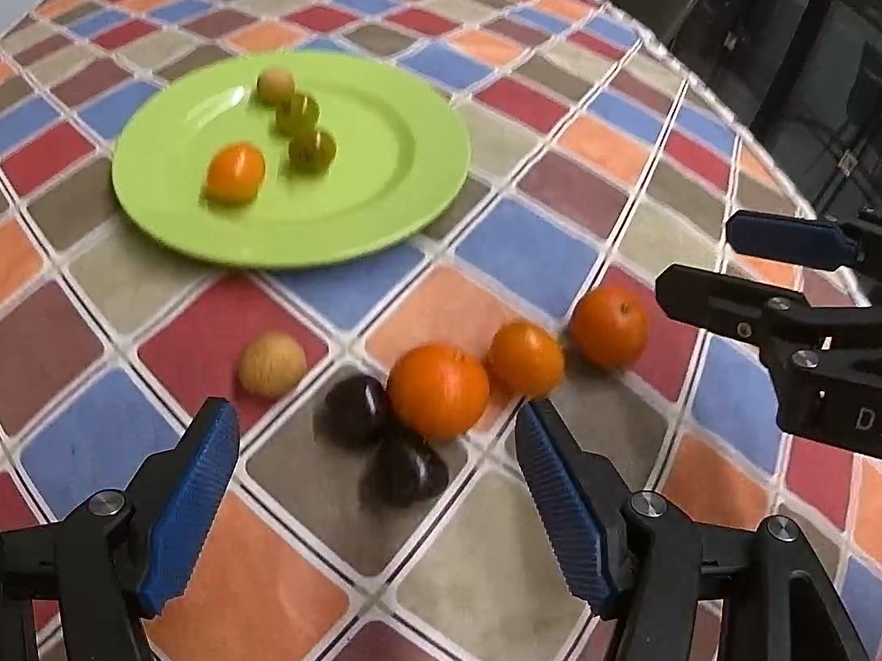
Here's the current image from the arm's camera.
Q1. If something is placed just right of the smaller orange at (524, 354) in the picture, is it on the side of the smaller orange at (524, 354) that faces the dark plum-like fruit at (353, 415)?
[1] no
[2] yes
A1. [1] no

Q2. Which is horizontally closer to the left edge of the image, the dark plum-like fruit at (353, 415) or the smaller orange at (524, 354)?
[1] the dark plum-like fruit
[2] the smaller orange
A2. [1] the dark plum-like fruit

